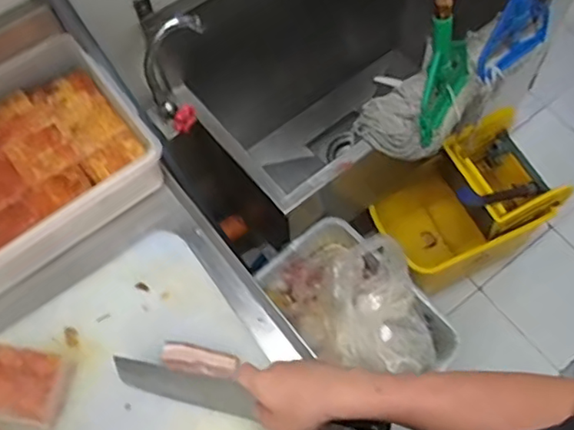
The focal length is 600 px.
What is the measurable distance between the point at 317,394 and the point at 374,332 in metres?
0.501

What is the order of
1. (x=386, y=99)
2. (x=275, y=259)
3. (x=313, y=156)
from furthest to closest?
1. (x=313, y=156)
2. (x=275, y=259)
3. (x=386, y=99)

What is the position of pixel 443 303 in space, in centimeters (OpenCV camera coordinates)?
(43.7, 24.7, 165.0)

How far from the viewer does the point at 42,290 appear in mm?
834

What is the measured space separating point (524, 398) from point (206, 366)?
0.383m

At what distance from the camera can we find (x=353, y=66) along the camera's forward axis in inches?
64.63

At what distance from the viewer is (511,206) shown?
1418mm

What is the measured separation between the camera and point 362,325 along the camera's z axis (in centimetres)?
106.8

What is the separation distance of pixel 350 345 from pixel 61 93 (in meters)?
0.613

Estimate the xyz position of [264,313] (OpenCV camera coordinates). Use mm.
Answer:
(-29, 129, 785)

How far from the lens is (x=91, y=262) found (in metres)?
0.859

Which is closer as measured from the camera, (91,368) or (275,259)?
(91,368)

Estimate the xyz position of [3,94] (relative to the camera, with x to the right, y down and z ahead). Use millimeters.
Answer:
(-412, -176, 898)

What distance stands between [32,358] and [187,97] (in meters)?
0.576

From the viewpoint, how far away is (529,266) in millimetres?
1631

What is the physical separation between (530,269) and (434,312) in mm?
607

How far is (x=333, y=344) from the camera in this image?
106.6 cm

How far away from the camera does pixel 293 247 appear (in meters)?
1.230

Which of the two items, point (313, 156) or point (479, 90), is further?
point (313, 156)

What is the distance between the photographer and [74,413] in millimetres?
717

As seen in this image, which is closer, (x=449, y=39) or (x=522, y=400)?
(x=522, y=400)

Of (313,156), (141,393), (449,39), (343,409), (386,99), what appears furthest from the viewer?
(313,156)

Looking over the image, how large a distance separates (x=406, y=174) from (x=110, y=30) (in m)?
0.877
